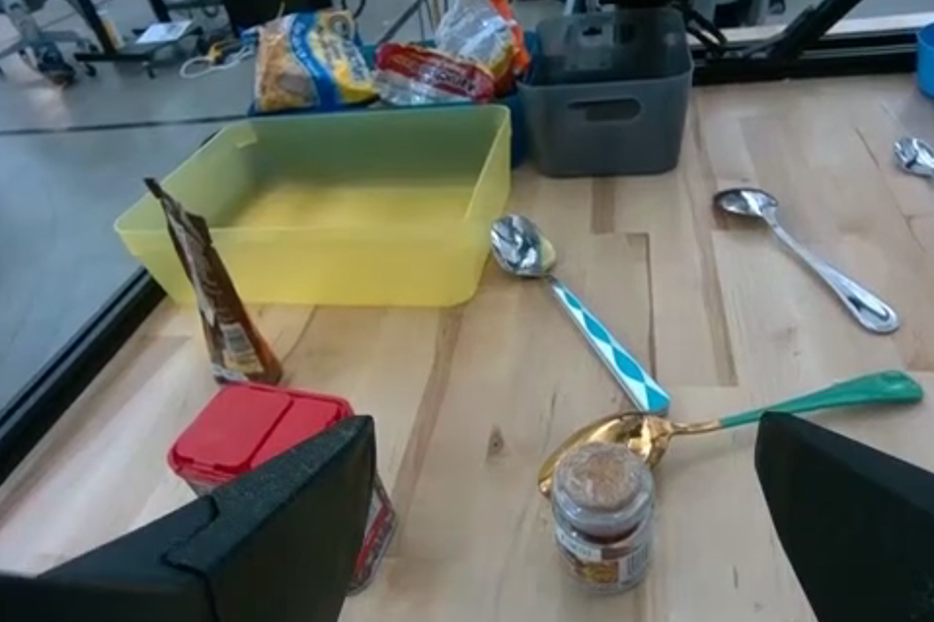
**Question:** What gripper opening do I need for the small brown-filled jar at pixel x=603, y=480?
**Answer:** Around 3.8 cm, I'd say.

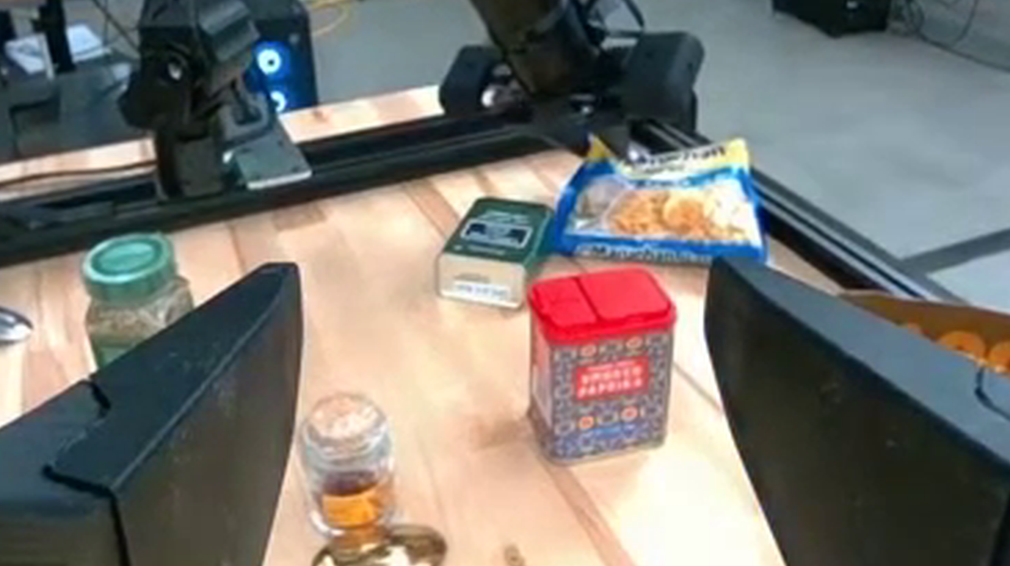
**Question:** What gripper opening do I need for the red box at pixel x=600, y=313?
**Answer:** Around 6.7 cm, I'd say.

